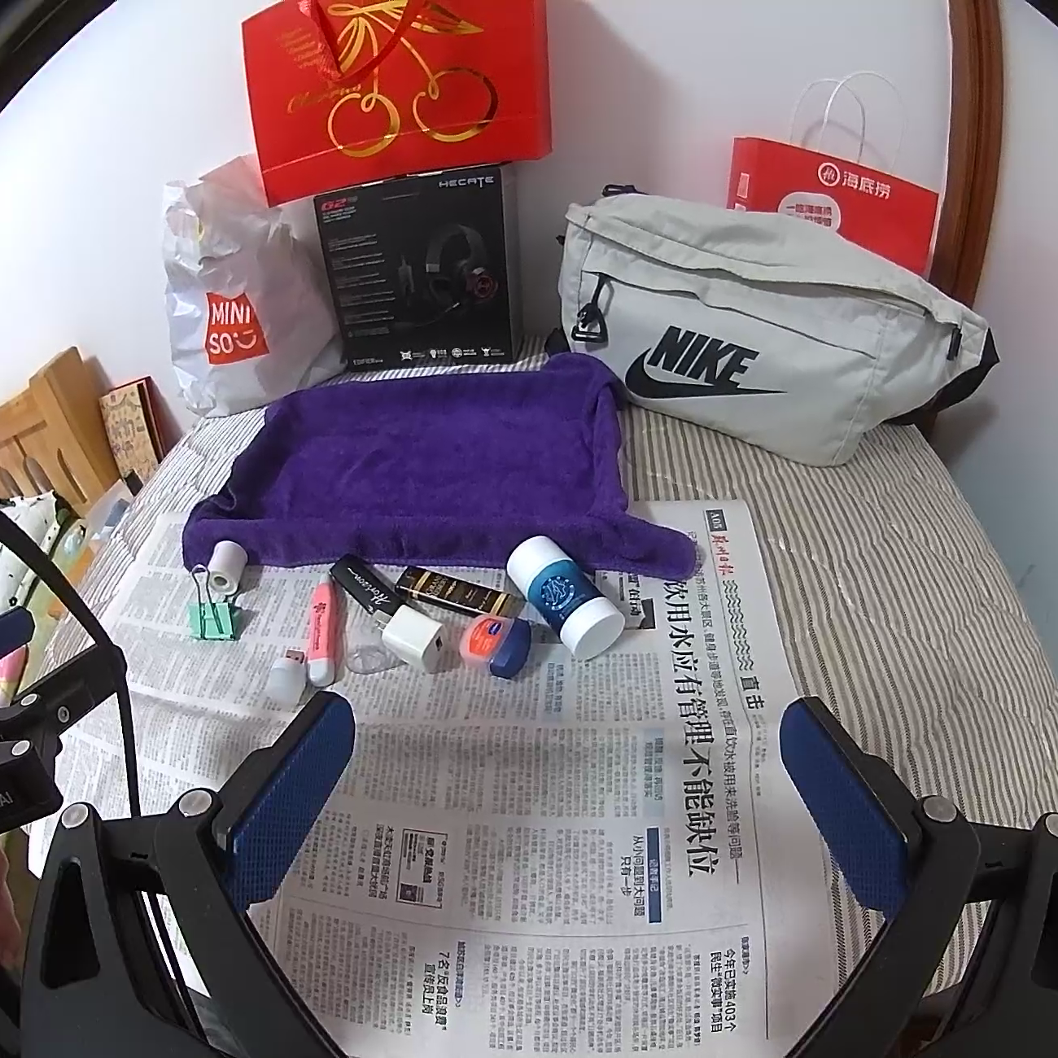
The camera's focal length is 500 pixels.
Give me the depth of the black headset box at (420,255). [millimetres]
445
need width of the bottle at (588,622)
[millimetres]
33
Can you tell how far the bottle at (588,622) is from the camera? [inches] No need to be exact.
10
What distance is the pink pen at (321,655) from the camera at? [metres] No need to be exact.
0.28
